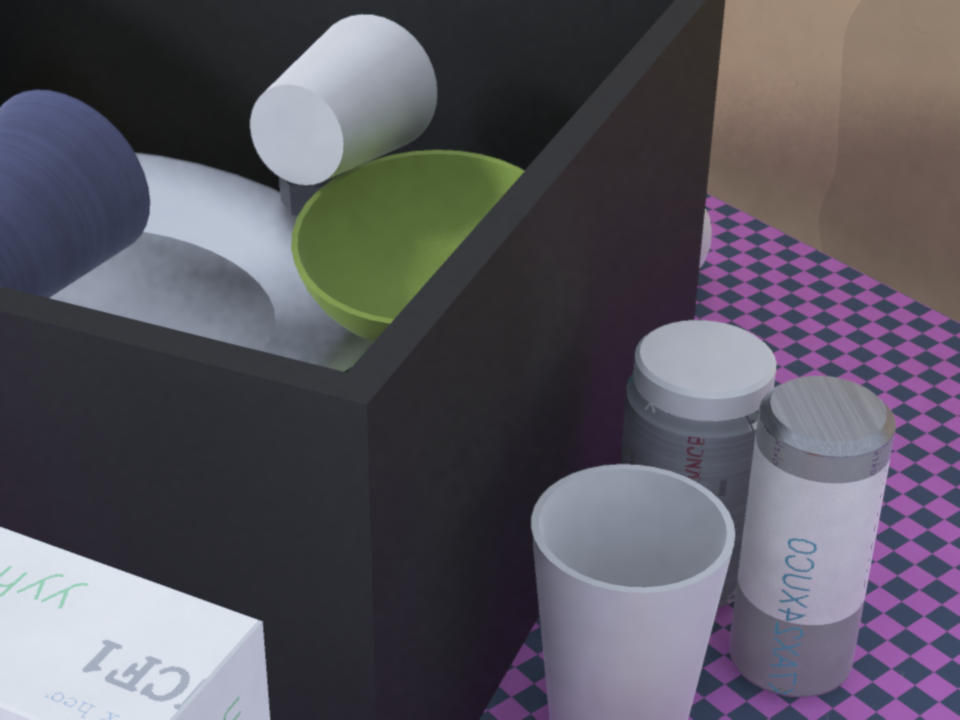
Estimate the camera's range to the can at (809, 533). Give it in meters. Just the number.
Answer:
0.659
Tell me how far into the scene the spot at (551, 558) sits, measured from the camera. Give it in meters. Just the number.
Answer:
0.615
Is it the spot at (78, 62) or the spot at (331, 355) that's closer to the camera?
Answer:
spot at (331, 355)
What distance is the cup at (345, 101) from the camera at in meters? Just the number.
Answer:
0.770
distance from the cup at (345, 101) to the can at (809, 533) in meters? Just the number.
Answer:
0.289
